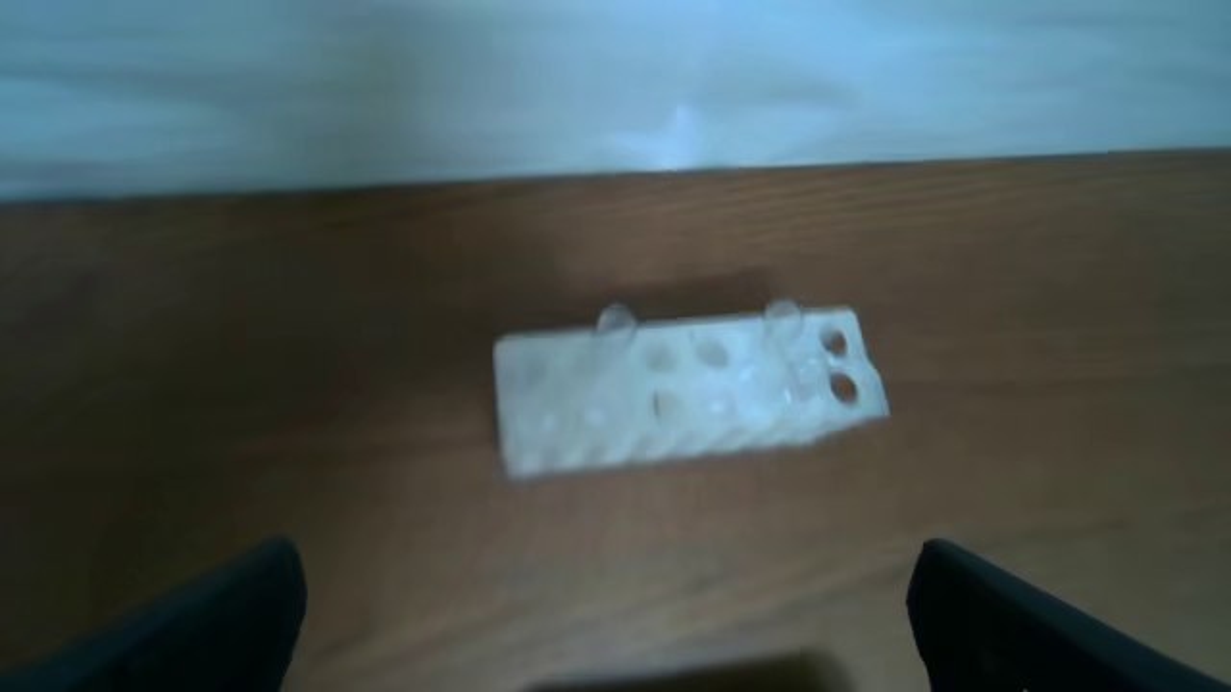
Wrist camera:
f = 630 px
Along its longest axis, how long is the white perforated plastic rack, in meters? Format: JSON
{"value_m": 0.176}
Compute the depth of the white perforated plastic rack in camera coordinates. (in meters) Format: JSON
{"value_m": 0.283}
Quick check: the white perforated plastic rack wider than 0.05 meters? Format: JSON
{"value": true}
